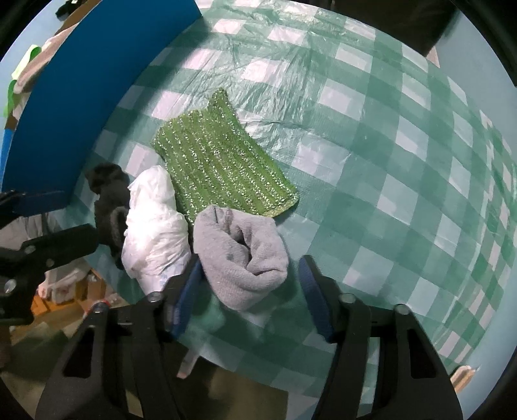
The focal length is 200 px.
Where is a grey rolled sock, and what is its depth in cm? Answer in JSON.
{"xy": [239, 255], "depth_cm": 10.6}
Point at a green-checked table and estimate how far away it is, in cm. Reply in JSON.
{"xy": [388, 162], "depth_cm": 12.1}
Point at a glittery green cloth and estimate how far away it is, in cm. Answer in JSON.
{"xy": [222, 162], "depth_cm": 12.9}
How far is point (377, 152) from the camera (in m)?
0.122
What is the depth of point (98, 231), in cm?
9.2
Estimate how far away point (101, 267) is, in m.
0.162
